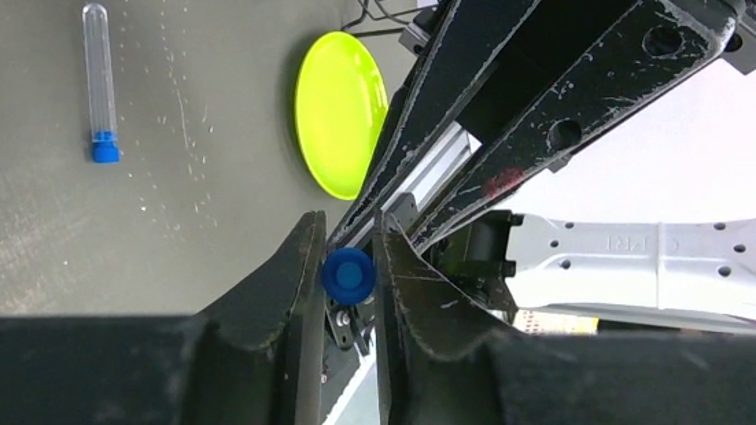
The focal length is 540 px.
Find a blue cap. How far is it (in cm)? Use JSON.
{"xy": [349, 269], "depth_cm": 12.4}
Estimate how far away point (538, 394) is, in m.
0.031
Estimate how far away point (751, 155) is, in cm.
63.1
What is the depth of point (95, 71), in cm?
29.9
